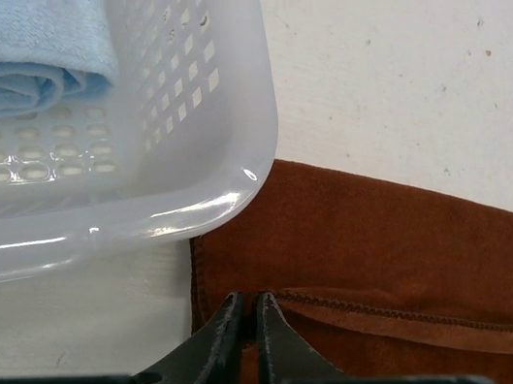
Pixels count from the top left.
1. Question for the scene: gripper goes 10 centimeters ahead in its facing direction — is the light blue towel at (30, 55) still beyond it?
no
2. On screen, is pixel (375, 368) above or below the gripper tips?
Pixel (375, 368) appears below the gripper tips in the photo.
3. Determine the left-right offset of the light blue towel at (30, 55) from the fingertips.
About 7.4 centimeters left, I think.
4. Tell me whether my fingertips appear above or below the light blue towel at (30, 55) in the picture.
The fingertips appear below the light blue towel at (30, 55) in the picture.
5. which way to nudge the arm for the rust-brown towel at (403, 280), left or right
For the rust-brown towel at (403, 280), it's right.
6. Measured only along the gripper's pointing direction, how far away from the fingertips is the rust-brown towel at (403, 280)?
Something like 6.6 centimeters.
